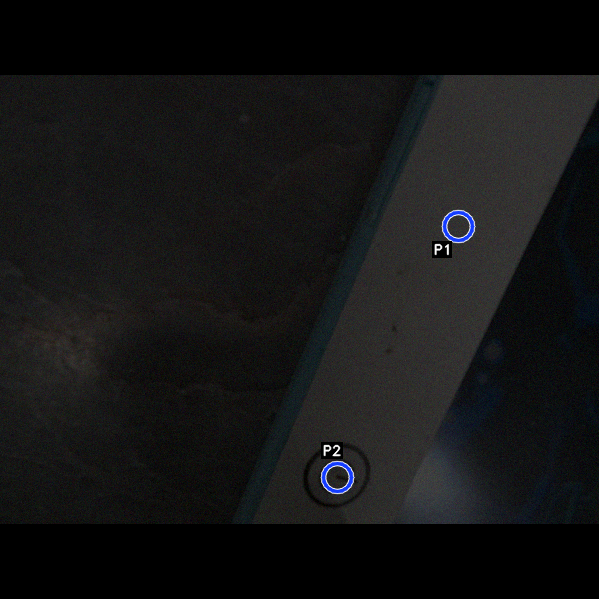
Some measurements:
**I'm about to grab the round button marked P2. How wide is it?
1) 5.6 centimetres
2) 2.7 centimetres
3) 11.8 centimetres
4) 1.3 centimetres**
4

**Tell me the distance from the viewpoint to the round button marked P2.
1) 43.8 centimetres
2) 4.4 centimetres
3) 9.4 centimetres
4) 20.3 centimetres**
3

